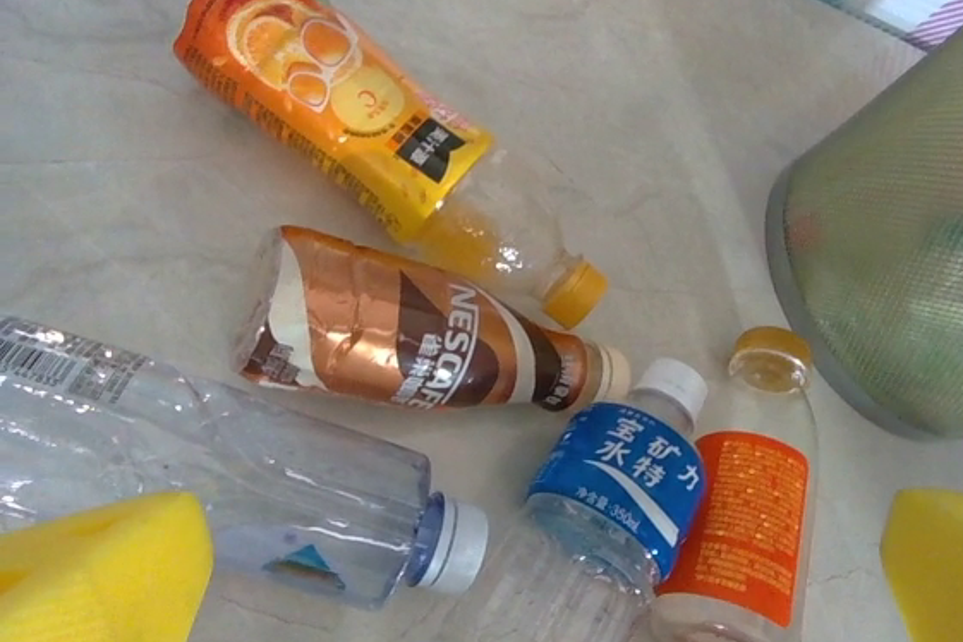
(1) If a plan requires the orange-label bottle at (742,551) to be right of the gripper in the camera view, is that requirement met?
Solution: yes
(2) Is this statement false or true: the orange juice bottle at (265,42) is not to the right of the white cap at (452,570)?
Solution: true
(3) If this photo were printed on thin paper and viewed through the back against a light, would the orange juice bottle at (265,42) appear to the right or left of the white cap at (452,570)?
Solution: right
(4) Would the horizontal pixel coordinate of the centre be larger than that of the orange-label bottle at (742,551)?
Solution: no
